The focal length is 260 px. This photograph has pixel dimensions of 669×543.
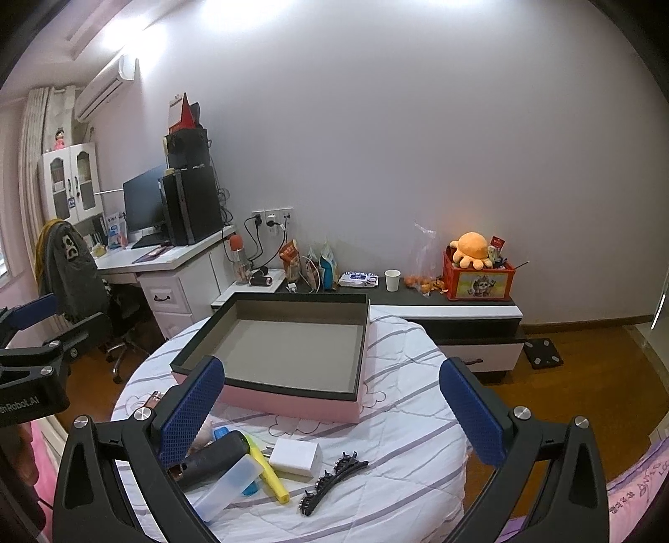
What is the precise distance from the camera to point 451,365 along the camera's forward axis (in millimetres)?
97

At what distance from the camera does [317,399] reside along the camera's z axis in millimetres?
281

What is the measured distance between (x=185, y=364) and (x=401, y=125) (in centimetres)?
122.7

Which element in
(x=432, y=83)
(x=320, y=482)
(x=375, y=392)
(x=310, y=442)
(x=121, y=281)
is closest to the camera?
(x=320, y=482)

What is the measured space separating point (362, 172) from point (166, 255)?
3.314ft

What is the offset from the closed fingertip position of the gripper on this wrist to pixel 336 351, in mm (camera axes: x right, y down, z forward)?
(9, 72, 291)

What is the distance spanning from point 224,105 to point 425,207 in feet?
4.004

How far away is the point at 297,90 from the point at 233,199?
2.296ft

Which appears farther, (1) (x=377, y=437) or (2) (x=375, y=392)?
(2) (x=375, y=392)

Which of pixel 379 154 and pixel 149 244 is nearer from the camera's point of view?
pixel 379 154

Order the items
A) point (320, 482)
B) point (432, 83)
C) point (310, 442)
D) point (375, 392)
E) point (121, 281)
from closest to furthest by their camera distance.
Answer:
point (320, 482)
point (310, 442)
point (375, 392)
point (432, 83)
point (121, 281)

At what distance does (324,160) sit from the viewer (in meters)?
1.151

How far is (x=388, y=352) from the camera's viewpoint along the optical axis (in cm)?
40.3

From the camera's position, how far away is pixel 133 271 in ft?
3.261

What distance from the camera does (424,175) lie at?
3.563 feet

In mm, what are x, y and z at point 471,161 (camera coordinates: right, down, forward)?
(679, -598, 999)

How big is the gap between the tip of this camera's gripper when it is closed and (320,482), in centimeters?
18.9

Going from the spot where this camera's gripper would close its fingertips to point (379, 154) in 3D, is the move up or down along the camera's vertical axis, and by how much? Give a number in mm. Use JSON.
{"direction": "up", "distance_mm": 658}

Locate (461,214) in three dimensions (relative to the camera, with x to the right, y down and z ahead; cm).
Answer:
(64.9, -35.4, 112.0)

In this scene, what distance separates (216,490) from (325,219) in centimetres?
123.5

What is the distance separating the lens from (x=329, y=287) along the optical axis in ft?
4.143

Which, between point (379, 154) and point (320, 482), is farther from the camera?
point (379, 154)

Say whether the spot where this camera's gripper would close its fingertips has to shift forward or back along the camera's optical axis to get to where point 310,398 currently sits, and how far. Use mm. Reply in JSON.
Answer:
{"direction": "forward", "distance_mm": 154}

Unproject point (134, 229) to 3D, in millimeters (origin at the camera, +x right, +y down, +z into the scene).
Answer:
(-1340, -390, 1368)

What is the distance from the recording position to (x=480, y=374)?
1.097 meters

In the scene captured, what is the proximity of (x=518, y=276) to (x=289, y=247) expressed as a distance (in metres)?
1.290

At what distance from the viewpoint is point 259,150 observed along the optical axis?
46.48 inches
